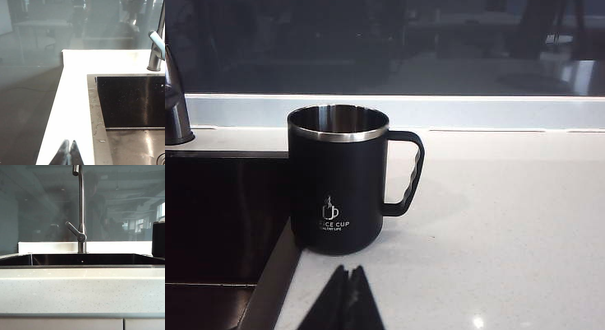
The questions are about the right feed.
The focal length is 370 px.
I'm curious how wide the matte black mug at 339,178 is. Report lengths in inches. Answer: Around 4.3 in.
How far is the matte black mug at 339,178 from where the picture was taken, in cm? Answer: Around 28.2 cm.
